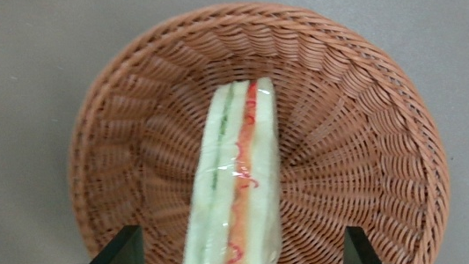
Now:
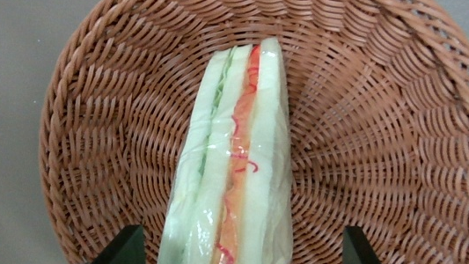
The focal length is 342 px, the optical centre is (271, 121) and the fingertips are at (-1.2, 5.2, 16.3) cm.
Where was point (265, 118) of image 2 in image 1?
[262, 145]
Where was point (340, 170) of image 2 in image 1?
[319, 181]
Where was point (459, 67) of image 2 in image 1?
[408, 107]
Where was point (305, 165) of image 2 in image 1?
[291, 177]
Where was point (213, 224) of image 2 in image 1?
[226, 228]
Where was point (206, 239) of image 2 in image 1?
[221, 239]
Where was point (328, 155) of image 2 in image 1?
[309, 169]
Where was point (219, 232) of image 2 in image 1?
[231, 234]
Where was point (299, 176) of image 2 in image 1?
[286, 186]
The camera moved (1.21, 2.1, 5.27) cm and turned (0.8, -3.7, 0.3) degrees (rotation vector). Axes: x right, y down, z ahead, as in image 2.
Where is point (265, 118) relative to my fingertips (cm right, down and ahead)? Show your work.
Same point in image 1: (262, 145)
Lens distortion: small
Corrected for the turn = (262, 145) rotated by (-0.8, 3.7, -0.3) degrees = (284, 150)
Parallax in y = 150 - 118 = 32 px
Pixels from centre = 150 - 121 = 29 px
Depth = (focal length * move down - pixels from centre * move ahead) / parallax = (342 * 2.1 - 29 * 5.27) / 32 = (718.2 - 152.83) / 32 = 565.37 / 32 = 17.7 cm
Right of the camera = (x - centre x) * depth / focal length = (265 - 271) * 17.7 / 342 = -0.3 cm
Down from the camera = (y - centre y) * depth / focal length = (118 - 121) * 17.7 / 342 = -0.2 cm
From the fingertips = (right, down, depth) - fingertips = (-0.3, -0.2, 17.7) - (-1.2, 5.2, 16.3) = (0.9, -5.4, 1.4) cm
Between the fingers? no
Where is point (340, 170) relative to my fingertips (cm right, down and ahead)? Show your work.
Same point in image 1: (319, 181)
Lens distortion: small
Corrected for the turn = (319, 181) rotated by (-0.8, 3.7, -0.3) degrees = (342, 186)
Parallax in y = 186 - 170 = 16 px
Pixels from centre = 186 - 121 = 65 px
Depth = (focal length * move down - pixels from centre * move ahead) / parallax = (342 * 2.1 - 65 * 5.27) / 16 = (718.2 - 342.55) / 16 = 375.65 / 16 = 23.5 cm
Right of the camera = (x - centre x) * depth / focal length = (340 - 271) * 23.5 / 342 = 4.7 cm
Down from the camera = (y - centre y) * depth / focal length = (170 - 121) * 23.5 / 342 = 3.4 cm
From the fingertips = (right, down, depth) - fingertips = (4.7, 3.4, 23.5) - (-1.2, 5.2, 16.3) = (5.9, -1.8, 7.2) cm
Between the fingers? no
